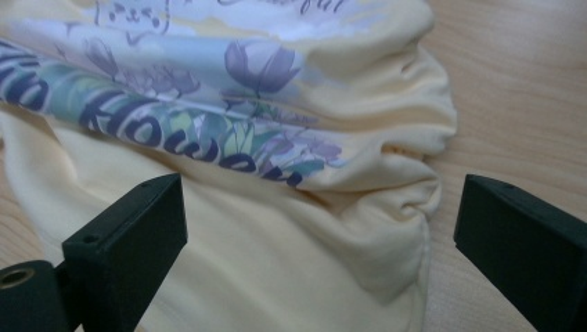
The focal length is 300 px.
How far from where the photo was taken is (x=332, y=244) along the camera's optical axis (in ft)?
0.471

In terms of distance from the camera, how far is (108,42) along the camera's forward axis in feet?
0.554

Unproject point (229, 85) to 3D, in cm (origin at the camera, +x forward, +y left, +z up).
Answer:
(16.1, 3.4, 4.3)

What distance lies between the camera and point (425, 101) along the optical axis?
0.532 feet

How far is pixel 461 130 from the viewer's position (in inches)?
6.87

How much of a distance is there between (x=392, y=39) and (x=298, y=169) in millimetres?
82

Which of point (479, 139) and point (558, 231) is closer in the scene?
point (558, 231)

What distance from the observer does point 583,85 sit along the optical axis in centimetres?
19.2

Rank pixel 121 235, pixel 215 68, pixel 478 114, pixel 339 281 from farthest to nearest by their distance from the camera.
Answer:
pixel 478 114 > pixel 215 68 > pixel 339 281 > pixel 121 235

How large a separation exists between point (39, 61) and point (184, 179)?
4.14 inches

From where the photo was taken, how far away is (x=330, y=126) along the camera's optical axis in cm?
17.2

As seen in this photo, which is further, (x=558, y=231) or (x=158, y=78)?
(x=158, y=78)

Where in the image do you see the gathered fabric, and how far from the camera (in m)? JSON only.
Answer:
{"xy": [386, 201], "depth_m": 0.153}

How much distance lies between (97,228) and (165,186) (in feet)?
0.070

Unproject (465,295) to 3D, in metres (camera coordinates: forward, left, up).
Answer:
(0.134, -0.078, -0.058)

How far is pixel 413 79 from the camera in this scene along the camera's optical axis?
0.164 meters

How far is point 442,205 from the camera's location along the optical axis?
15.4 centimetres

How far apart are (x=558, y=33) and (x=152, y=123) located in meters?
0.278
